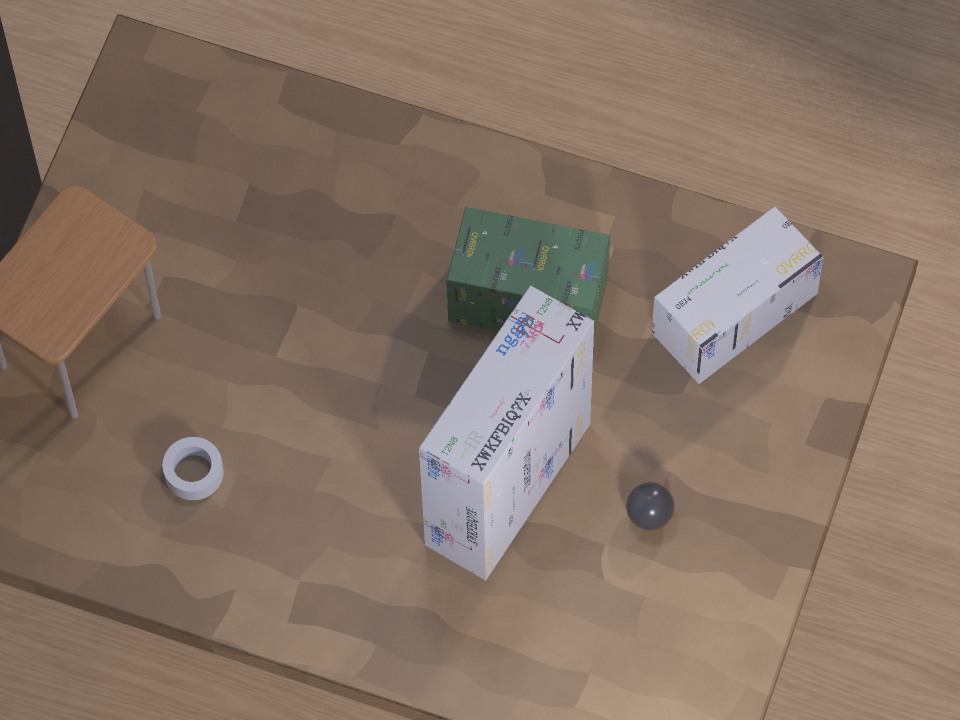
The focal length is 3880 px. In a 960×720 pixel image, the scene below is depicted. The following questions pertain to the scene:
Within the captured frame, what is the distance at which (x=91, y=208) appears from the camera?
10.410ft

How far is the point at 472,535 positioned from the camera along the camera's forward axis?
310.3 centimetres

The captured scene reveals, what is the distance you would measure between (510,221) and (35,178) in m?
0.73

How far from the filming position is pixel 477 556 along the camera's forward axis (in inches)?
123.58

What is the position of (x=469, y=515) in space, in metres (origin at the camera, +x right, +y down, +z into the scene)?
(-0.008, 0.123, 3.068)

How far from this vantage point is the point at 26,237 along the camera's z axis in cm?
316.3

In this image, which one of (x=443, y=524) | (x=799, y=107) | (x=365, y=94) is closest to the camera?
(x=443, y=524)

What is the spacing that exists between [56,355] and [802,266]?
61.9 cm

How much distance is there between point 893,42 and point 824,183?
0.603 ft

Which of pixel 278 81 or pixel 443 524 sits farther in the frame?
pixel 278 81

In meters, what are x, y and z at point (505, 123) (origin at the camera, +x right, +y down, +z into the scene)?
(0.027, -0.247, 4.053)

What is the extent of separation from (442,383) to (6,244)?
67.8 centimetres

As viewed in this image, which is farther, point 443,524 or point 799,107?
point 799,107

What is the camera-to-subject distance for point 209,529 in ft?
10.50

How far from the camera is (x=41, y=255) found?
10.353 ft

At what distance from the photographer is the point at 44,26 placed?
410.7 centimetres

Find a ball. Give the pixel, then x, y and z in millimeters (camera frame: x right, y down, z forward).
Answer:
[650,506], at (139, 119, 3162)

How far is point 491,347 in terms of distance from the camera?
303.8 cm
